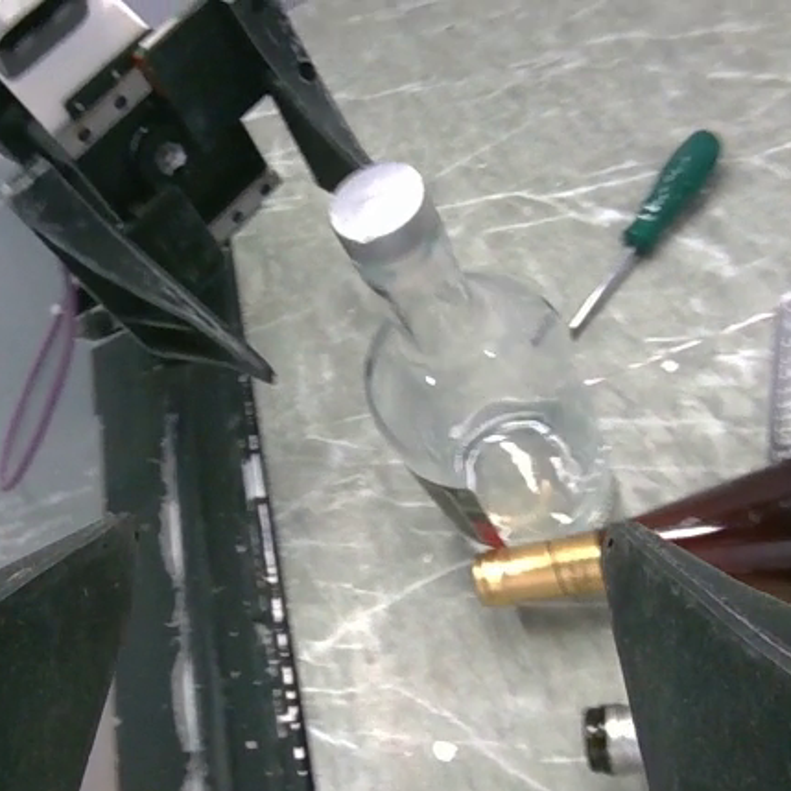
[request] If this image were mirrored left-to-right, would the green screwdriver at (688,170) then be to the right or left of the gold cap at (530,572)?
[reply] Left.
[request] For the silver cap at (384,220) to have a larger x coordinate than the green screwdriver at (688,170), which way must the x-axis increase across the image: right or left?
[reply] Left.
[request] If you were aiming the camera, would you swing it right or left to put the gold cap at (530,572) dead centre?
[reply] Right.
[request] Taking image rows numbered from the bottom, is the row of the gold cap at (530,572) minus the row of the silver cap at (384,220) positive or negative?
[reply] Negative.
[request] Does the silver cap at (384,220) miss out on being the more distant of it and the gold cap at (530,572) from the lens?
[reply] Yes.
